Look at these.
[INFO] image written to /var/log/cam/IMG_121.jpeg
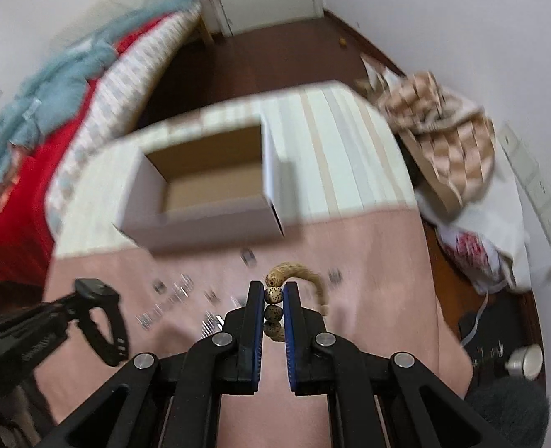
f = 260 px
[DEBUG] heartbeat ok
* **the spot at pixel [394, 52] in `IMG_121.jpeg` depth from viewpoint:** 97.3 centimetres
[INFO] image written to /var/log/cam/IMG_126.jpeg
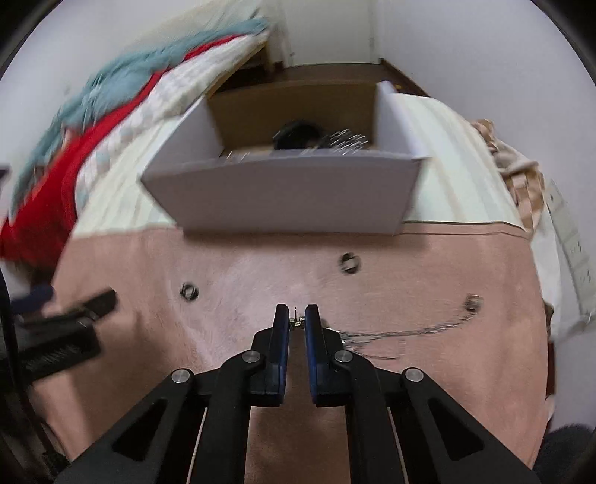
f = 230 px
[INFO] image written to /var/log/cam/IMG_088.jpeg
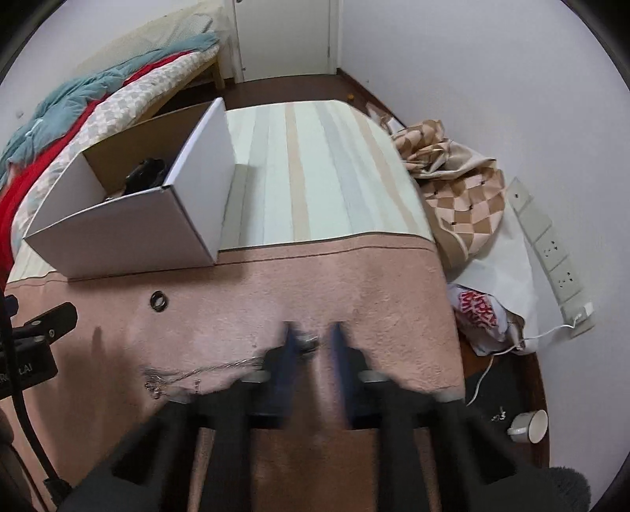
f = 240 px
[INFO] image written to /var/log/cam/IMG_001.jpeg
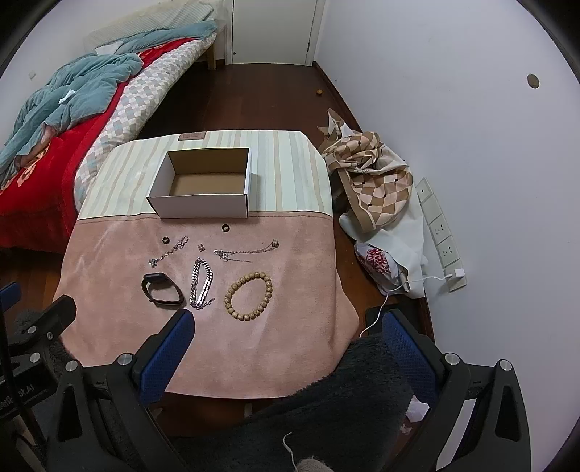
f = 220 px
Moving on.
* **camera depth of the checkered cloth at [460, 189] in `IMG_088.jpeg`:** 51.8 centimetres
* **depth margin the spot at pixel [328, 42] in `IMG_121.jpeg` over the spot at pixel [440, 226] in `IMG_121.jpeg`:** 79.3 centimetres
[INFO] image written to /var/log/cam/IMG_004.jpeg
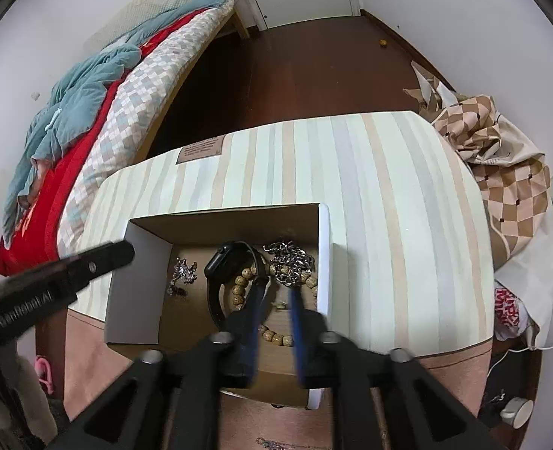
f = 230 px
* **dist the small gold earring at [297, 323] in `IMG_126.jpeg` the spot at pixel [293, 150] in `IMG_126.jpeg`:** 15.1 centimetres
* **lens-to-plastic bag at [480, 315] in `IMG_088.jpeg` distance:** 40.3 centimetres
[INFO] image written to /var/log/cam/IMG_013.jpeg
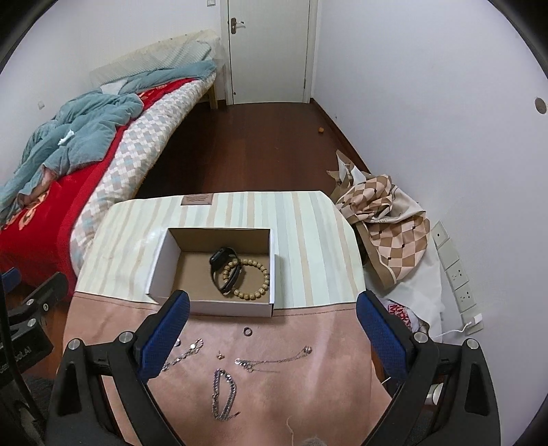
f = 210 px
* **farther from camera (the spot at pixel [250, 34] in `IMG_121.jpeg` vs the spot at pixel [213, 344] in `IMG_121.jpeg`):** the spot at pixel [250, 34] in `IMG_121.jpeg`
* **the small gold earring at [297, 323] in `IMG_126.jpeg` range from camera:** 13.4 centimetres
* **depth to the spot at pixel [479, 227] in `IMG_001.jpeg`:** 49.4 centimetres
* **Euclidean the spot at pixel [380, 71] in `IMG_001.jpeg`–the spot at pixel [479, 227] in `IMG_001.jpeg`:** 92.7 centimetres
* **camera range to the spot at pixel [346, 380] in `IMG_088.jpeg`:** 7.9 centimetres
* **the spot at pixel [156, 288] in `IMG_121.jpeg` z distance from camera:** 27.7 centimetres
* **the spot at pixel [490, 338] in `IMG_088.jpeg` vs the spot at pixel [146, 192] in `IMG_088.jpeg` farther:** the spot at pixel [490, 338] in `IMG_088.jpeg`
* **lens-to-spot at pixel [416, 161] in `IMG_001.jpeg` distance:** 76.1 centimetres
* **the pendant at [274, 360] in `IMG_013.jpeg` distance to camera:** 26.5 centimetres
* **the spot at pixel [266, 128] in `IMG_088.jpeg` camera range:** 24.4 centimetres
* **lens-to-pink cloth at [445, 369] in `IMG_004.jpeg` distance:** 12.2 centimetres
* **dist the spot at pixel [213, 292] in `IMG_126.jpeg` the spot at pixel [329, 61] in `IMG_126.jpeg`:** 237.3 centimetres
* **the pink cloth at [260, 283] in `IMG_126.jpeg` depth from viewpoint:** 15.0 centimetres
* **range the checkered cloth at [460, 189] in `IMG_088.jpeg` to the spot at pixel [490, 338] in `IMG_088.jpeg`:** 37.5 centimetres
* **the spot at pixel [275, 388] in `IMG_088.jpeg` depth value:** 7.5 centimetres
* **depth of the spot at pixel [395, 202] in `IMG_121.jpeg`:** 27.1 centimetres
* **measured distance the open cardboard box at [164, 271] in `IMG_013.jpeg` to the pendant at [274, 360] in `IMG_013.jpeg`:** 21.6 centimetres
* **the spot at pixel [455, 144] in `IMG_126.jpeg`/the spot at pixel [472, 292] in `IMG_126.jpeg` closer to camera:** the spot at pixel [472, 292] in `IMG_126.jpeg`
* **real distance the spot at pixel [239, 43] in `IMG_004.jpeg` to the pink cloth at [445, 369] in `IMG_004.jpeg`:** 221.1 centimetres
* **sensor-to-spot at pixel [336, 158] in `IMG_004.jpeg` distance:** 22.8 centimetres
